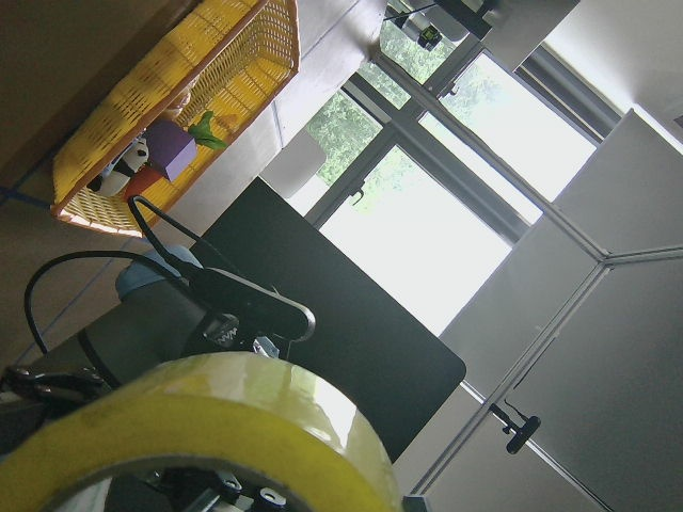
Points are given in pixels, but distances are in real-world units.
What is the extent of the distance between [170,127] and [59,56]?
208 millimetres

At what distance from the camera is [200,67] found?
1.887 feet

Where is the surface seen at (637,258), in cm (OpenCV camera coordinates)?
(79.9, -0.1, 133.9)

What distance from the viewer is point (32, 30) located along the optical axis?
436 mm

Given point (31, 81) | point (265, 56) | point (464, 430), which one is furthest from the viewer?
point (464, 430)

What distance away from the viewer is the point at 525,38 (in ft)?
4.088

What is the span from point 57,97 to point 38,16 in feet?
0.359

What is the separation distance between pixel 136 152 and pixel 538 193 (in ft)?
3.781

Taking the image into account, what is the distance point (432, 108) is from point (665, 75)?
166.3 centimetres

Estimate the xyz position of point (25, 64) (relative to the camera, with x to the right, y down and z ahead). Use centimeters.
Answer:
(-29.4, -18.0, 45.7)

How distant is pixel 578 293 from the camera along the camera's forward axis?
4.802 feet

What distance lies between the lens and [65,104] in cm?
54.3

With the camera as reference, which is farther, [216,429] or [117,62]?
[117,62]

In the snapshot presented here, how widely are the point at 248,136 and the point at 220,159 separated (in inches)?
3.50

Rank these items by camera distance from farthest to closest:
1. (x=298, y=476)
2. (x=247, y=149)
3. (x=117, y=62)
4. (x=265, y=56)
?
(x=247, y=149)
(x=265, y=56)
(x=117, y=62)
(x=298, y=476)

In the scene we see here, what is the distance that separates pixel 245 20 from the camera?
22.85 inches

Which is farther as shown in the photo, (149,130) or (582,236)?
(582,236)

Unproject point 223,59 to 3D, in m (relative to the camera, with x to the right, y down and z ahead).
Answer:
(-0.177, -0.299, 0.743)

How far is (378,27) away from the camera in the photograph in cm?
132.2

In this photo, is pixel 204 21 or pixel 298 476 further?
pixel 204 21

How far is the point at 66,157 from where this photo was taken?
1.891 feet

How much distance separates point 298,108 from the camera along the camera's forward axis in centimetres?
126.3

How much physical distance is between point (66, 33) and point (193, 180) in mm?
382
